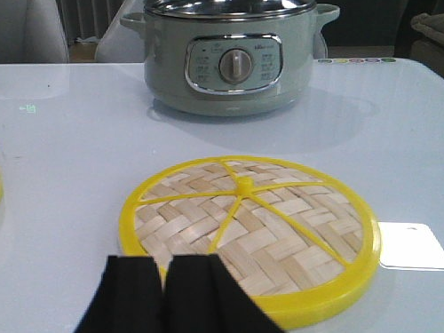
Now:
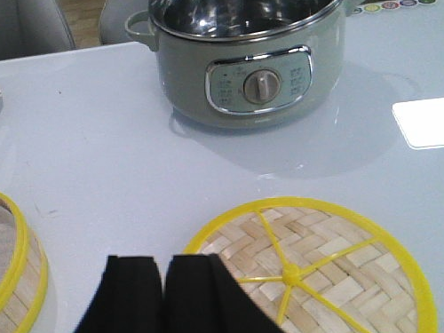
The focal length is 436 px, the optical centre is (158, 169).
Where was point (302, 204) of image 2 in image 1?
[262, 160]
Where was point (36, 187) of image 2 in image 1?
[8, 142]
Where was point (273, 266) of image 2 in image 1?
[227, 187]
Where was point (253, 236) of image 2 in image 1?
[212, 171]
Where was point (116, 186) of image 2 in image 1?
[87, 147]
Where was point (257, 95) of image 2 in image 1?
[231, 73]
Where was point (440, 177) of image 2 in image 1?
[393, 160]
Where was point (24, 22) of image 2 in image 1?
[28, 40]
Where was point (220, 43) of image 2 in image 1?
[202, 20]
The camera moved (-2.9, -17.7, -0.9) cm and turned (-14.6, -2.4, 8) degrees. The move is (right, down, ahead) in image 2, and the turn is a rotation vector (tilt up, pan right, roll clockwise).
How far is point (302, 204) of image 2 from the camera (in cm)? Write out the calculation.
Match in image 1: (262, 160)
Lens distortion: small
Without the rotation = (262, 160) rotated by (14.6, 2.4, -8) degrees = (276, 28)
Disparity in y = 28 - 204 = -176 px
Pixels from centre = 28 - 169 = -141 px
Depth = (focal length * move down - pixels from centre * move ahead) / disparity = (436 * (-17.7) - (-141) * (-0.9)) / (-176) = (-7717.2 - 126.9) / (-176) = -7844.1 / (-176) = 44.6 cm
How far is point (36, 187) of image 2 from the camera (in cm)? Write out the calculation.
Match in image 1: (8, 142)
Lens distortion: small
Without the rotation = (8, 142) rotated by (14.6, 2.4, -8) degrees = (12, 49)
Disparity in y = 49 - 187 = -138 px
Pixels from centre = 49 - 169 = -120 px
Depth = (focal length * move down - pixels from centre * move ahead) / disparity = (436 * (-17.7) - (-120) * (-0.9)) / (-138) = (-7717.2 - 108) / (-138) = -7825.2 / (-138) = 56.7 cm
